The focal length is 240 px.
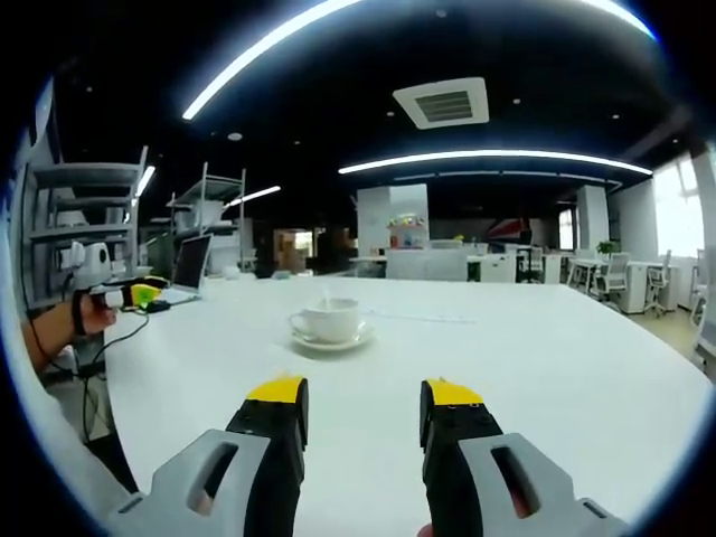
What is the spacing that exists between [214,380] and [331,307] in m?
0.246

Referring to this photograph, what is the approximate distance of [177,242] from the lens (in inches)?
114.14

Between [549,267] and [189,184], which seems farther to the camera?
[549,267]

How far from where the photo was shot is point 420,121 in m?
2.372

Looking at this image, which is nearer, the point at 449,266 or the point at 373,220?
the point at 449,266

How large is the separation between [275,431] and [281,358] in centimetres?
30.0

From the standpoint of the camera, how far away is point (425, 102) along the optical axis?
76.85 inches

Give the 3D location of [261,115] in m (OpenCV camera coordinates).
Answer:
(-1.287, -1.947, 2.301)

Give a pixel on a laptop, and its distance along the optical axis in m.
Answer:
(188, 269), 0.804 m

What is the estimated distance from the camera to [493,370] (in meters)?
0.266

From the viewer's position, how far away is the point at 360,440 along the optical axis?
170 mm

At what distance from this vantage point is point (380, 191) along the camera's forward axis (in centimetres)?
563.5

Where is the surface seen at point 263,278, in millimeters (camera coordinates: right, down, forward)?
(-620, 46, 1373)

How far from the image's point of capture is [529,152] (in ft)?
9.196

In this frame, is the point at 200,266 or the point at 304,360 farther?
the point at 200,266

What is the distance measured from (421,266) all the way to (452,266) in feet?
0.556

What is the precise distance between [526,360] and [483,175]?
549.5 centimetres

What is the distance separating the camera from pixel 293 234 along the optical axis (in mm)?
5435
